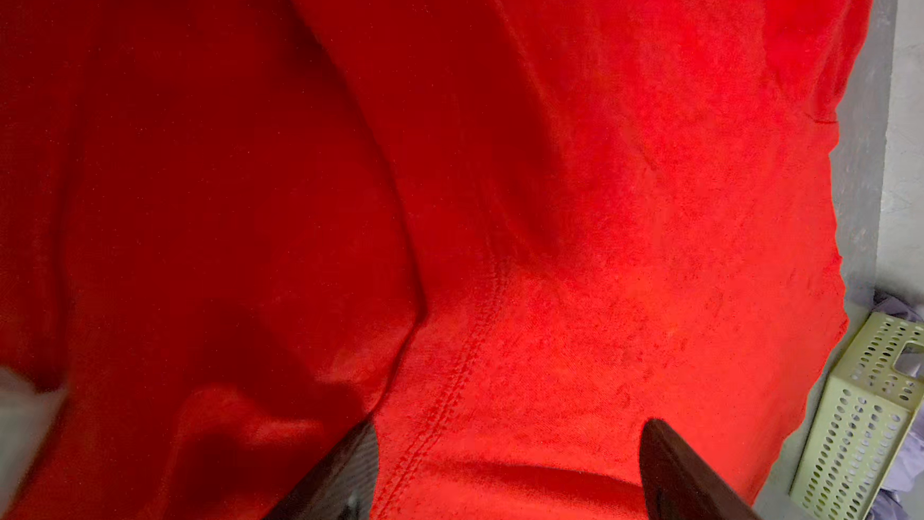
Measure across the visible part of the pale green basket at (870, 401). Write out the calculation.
True size ≈ 32.8 cm
Opposite edges: (813, 516), (908, 322)
Size in pixels = √((908 - 813)² + (516 - 322)²) = 216 px
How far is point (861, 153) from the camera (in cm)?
29.8
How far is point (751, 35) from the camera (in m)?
0.147
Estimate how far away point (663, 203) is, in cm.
14.4
